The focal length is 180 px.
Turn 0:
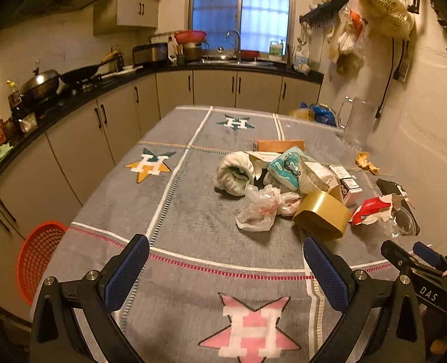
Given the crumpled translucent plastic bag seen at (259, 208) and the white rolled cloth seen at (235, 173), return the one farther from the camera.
The white rolled cloth.
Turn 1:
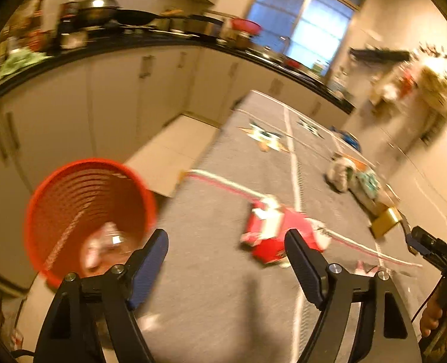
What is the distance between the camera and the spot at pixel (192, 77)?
~1449 mm.
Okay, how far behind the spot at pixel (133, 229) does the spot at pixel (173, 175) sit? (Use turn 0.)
~89 mm.
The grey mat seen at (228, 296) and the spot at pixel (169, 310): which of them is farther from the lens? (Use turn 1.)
The grey mat seen at (228, 296).
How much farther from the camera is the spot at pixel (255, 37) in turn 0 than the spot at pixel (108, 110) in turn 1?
874 mm.
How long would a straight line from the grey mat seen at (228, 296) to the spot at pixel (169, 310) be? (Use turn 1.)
~48 mm.
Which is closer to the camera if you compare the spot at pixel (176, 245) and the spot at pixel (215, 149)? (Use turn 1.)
The spot at pixel (176, 245).
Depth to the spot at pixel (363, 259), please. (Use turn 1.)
~199 mm.
